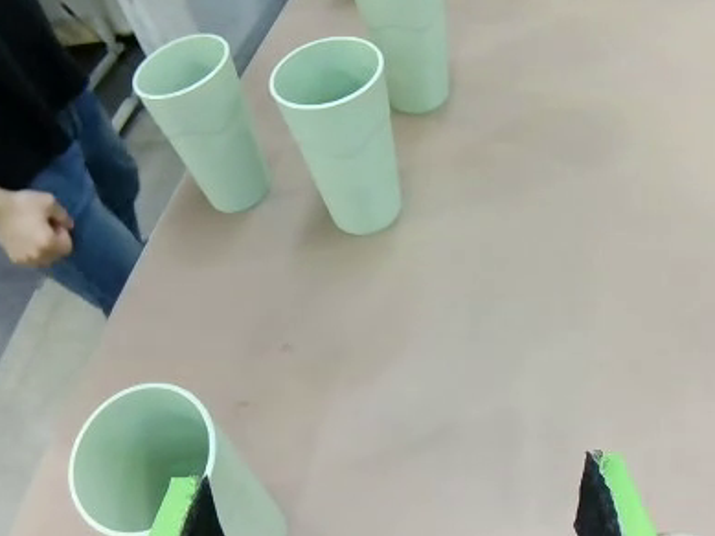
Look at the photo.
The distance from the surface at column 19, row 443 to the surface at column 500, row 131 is 160.2 centimetres.
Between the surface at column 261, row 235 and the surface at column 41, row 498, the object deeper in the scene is the surface at column 261, row 235.
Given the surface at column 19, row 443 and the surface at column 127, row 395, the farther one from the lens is the surface at column 19, row 443.
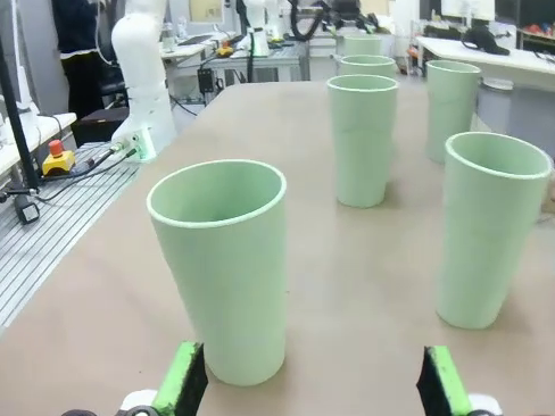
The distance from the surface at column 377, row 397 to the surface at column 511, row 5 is 594.2 centimetres.
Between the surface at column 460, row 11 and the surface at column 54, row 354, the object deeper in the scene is the surface at column 460, row 11.
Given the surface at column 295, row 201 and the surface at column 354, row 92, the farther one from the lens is the surface at column 295, row 201.
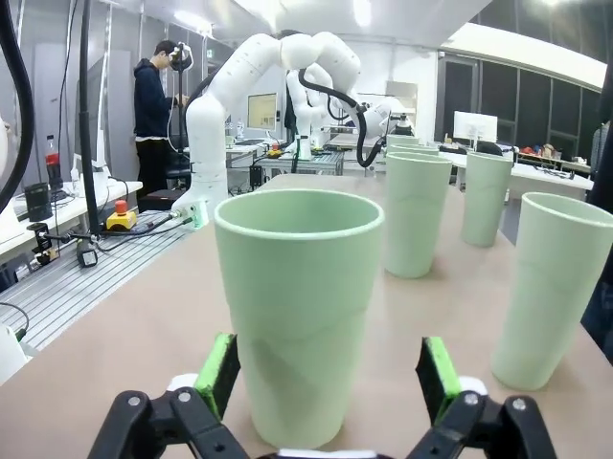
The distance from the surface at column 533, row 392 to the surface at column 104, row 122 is 420.3 centimetres.
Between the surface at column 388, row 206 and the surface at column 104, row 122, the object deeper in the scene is the surface at column 104, row 122.
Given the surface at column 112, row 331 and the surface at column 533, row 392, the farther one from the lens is the surface at column 112, row 331.
